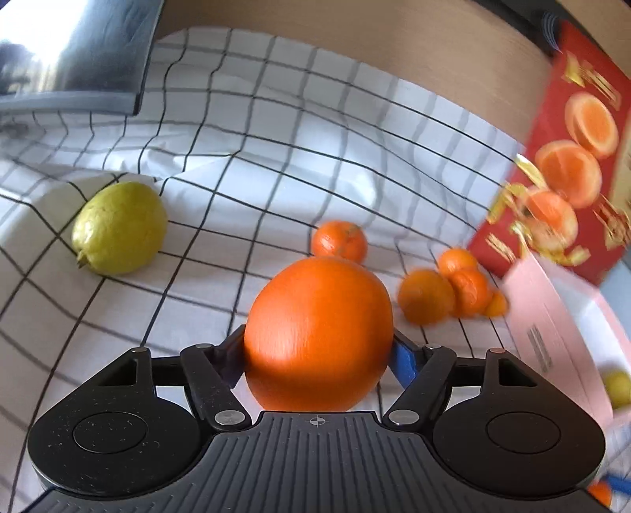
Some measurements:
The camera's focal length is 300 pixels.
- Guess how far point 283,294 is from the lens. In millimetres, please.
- Point 283,294 sits about 106 millimetres away.
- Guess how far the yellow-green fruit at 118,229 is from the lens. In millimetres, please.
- The yellow-green fruit at 118,229 sits about 140 millimetres away.
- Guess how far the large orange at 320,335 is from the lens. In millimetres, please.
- The large orange at 320,335 sits about 98 millimetres away.
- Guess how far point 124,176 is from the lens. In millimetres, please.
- Point 124,176 sits about 204 millimetres away.
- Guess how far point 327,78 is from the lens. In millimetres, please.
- Point 327,78 sits about 274 millimetres away.
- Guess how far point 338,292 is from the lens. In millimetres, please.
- Point 338,292 sits about 106 millimetres away.
